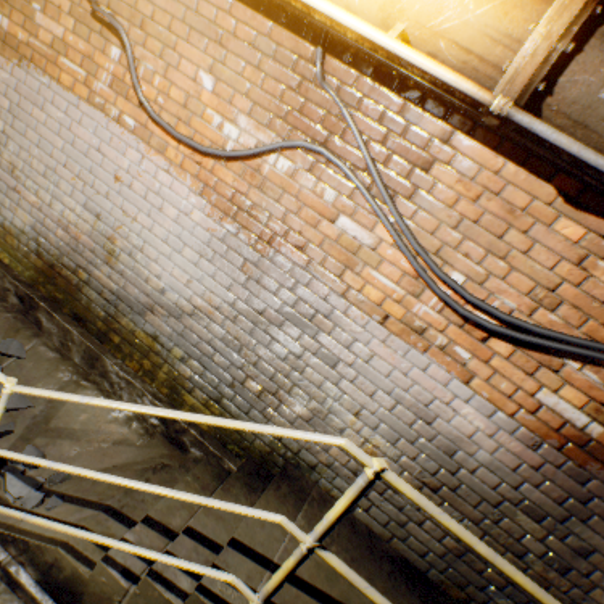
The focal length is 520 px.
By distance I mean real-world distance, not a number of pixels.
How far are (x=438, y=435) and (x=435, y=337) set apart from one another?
0.66 meters

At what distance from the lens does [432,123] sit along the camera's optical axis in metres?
2.94

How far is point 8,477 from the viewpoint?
10.7ft

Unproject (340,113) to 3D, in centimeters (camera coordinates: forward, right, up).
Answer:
(313, 21, 112)

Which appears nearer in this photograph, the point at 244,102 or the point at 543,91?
the point at 543,91

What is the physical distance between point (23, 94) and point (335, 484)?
3.89 m

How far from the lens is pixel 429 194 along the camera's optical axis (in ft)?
10.2

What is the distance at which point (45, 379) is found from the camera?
13.0 ft

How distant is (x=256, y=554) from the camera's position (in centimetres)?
298

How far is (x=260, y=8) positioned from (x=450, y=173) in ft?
4.87

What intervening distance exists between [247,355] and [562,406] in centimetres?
202

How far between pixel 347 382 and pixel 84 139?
8.87 feet

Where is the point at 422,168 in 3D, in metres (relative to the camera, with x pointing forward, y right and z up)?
(3.06, 0.67, 0.77)

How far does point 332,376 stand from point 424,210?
1261 millimetres

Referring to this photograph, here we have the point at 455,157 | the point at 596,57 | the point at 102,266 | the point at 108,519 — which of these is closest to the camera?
the point at 596,57

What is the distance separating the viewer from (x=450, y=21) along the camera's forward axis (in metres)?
1.99

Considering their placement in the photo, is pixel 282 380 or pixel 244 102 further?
pixel 282 380

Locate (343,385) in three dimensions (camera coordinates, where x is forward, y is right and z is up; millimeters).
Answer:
(3601, 270, -579)

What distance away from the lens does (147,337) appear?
4.04 metres

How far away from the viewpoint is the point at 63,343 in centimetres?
420

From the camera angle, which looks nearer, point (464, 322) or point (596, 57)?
point (596, 57)

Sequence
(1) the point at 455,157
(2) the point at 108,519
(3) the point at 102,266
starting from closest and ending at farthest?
(1) the point at 455,157 < (2) the point at 108,519 < (3) the point at 102,266

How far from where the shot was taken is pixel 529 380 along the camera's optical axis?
3208 mm
